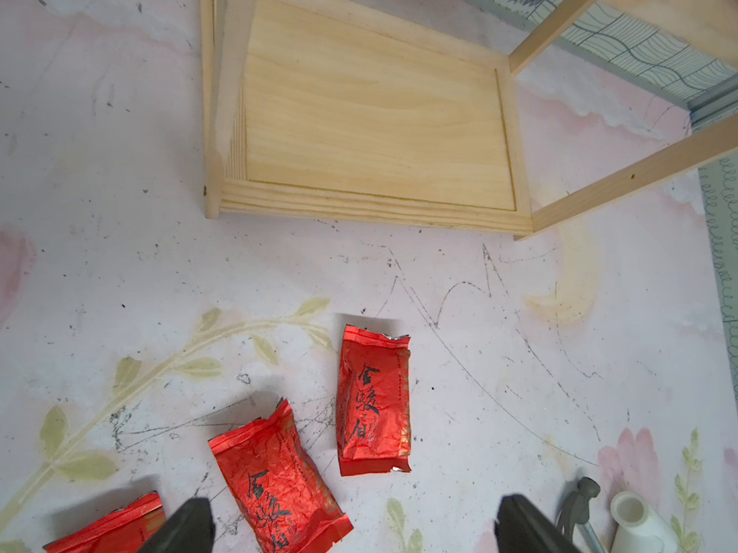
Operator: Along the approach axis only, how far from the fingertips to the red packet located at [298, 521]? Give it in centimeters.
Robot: 8.6 centimeters
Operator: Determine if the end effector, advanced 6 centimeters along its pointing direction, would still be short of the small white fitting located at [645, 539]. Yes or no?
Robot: yes
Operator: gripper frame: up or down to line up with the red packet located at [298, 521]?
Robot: down
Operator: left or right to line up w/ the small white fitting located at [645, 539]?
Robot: right
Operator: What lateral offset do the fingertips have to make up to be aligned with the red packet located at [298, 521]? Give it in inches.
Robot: 1.4 inches to the left
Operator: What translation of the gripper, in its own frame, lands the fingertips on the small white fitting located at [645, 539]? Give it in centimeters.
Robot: 27.8 centimeters to the right, 25.2 centimeters down, 15.6 centimeters forward
